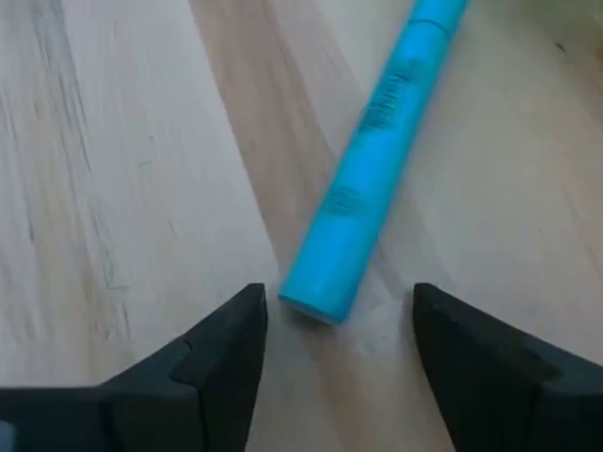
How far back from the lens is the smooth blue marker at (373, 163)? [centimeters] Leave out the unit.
9.8
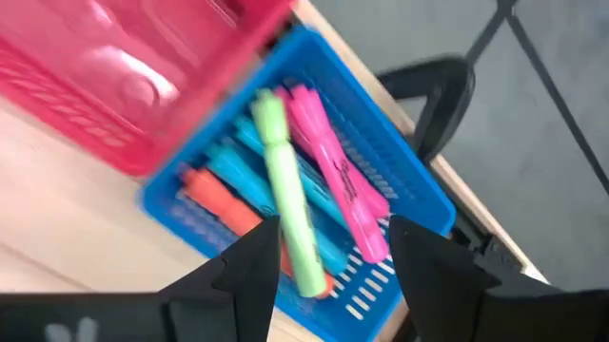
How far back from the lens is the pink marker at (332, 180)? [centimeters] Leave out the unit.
18.6
